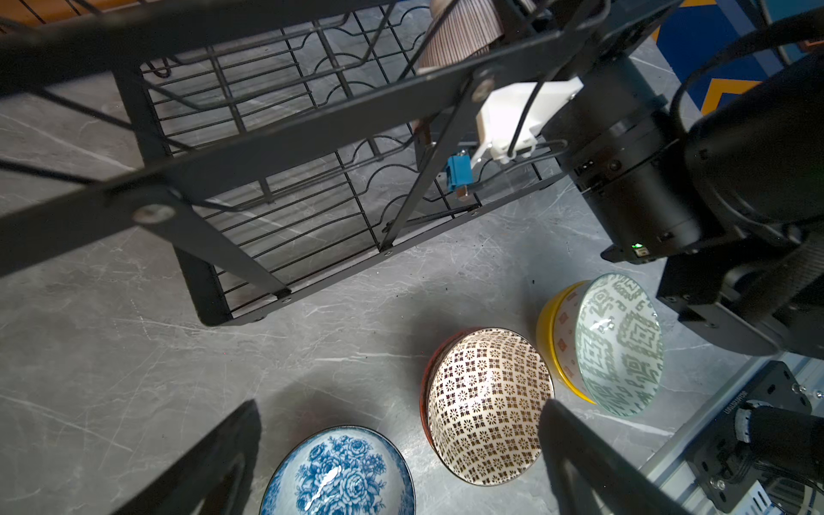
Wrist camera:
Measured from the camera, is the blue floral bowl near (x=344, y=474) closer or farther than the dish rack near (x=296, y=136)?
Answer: farther
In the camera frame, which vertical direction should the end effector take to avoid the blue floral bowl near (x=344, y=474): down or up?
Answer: up
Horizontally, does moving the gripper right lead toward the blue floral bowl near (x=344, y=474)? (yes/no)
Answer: no
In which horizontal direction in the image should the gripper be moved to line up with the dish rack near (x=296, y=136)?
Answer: left
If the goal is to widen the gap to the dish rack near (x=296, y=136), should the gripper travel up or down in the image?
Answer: down
